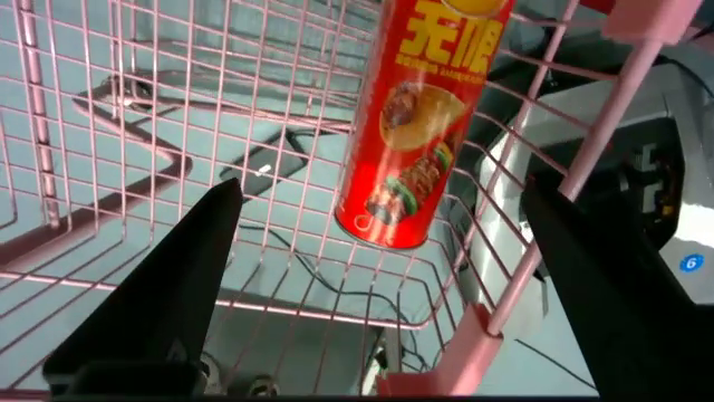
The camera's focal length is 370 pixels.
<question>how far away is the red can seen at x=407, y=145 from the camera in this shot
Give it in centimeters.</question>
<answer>20.2 cm</answer>
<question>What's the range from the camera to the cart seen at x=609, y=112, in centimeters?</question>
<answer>14.5 cm</answer>
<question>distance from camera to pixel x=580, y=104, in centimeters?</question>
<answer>64.4 cm</answer>
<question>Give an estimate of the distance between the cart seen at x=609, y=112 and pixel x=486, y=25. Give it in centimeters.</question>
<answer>7.1 cm</answer>
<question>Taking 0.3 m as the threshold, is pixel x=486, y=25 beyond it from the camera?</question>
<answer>no</answer>
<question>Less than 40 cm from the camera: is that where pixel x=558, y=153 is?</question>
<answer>no</answer>
